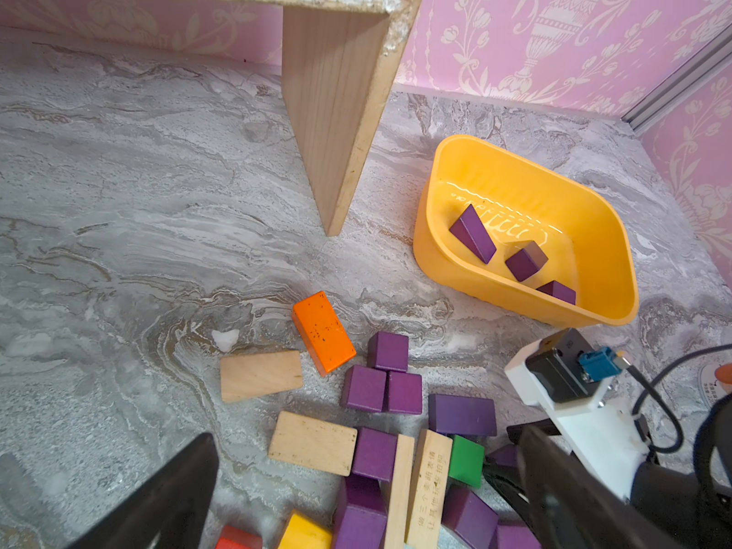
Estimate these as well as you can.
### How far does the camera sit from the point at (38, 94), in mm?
299 mm.

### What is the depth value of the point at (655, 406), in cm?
35.4 cm.

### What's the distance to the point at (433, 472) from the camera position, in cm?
25.4 cm.

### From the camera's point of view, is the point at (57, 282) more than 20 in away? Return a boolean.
False

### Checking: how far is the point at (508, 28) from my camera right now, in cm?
43.1 cm.

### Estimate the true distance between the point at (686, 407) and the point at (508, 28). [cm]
51.5 cm.

